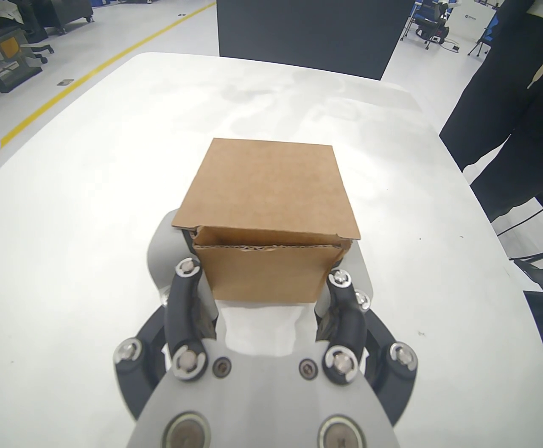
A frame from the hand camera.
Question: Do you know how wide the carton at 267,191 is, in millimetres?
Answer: Close to 84 millimetres.

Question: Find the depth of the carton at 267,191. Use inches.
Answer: Estimated at 4.1 inches.

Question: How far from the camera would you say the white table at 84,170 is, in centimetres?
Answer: Maybe 22.2 centimetres.

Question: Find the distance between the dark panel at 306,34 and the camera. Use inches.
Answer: Roughly 30.2 inches.

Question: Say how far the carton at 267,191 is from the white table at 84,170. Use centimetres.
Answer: Close to 24.3 centimetres.

